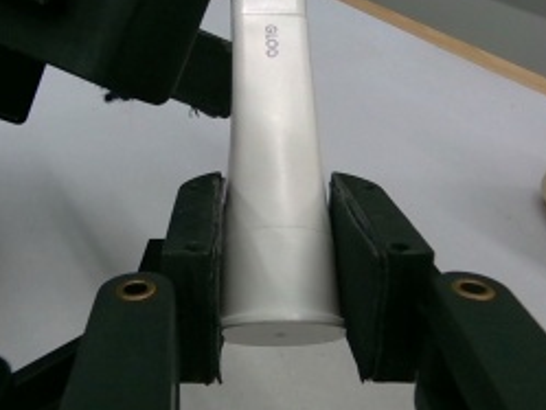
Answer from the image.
Q1. How far back from the lens is the point at x=343, y=115? Use a full sentence.
A1. In this image, the depth of the point at x=343, y=115 is roughly 0.331 m.

Q2. The point at x=439, y=209 — depth? Use a full sentence.
A2. The z-distance from the camera to the point at x=439, y=209 is 0.265 m.

Q3. Could you estimate how far the point at x=404, y=257 is from the camera? Use a full sentence.
A3. In this image, the depth of the point at x=404, y=257 is roughly 0.070 m.

Q4. What is the distance between the camera and the point at x=200, y=301? Use a full sentence.
A4. Looking through the camera, the point at x=200, y=301 is about 0.068 m away.

Q5. between the point at x=139, y=75 and the point at x=490, y=99 which is further from camera
Use a full sentence.
A5. Of the point at x=139, y=75 and the point at x=490, y=99, the more remote from the camera is the point at x=490, y=99.

Q6. What distance separates the point at x=277, y=132 from the camera? Use a full sentence.
A6. Looking through the camera, the point at x=277, y=132 is about 0.093 m away.

